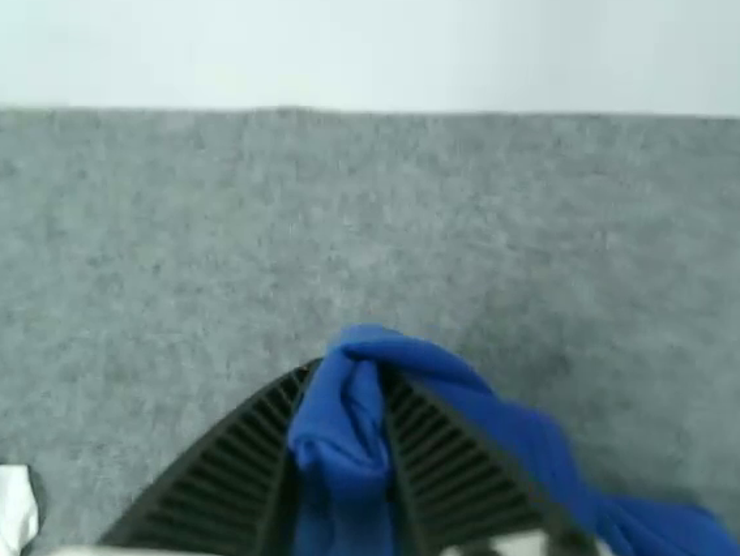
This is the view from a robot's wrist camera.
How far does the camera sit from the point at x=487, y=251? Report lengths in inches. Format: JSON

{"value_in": 13.0}

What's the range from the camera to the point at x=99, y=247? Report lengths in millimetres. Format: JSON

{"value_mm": 345}

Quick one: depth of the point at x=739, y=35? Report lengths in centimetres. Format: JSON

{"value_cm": 32.9}

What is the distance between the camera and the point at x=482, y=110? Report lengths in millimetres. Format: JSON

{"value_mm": 385}

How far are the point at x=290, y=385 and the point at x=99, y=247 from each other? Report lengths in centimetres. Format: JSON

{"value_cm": 26.7}

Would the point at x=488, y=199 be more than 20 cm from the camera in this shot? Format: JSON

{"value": true}

